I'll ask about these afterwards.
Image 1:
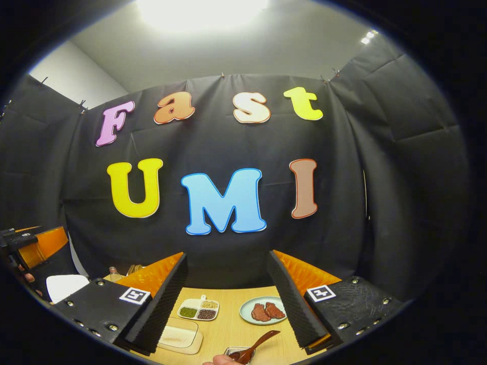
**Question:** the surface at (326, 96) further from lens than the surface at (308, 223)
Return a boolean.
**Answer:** true

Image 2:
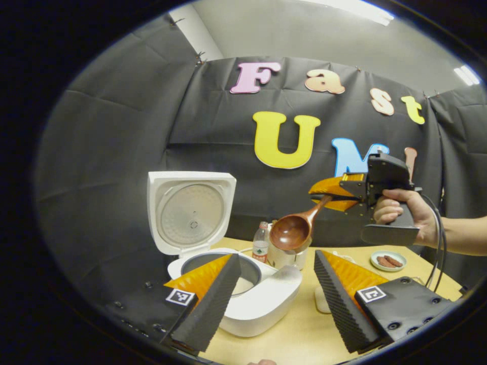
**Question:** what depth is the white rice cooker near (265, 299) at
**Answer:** ~22.8cm

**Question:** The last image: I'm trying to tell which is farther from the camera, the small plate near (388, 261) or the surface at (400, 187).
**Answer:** the small plate near (388, 261)

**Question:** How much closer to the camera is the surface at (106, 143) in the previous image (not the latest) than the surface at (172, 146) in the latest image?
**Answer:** 26.2cm

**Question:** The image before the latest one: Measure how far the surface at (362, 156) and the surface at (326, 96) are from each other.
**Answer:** ~50.4cm

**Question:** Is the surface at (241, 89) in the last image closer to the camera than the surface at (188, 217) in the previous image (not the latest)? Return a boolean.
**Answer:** false

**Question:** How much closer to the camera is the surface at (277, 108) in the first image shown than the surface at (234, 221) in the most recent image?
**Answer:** 12.4cm

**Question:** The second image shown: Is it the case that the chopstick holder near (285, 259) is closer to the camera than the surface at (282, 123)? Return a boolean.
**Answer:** true

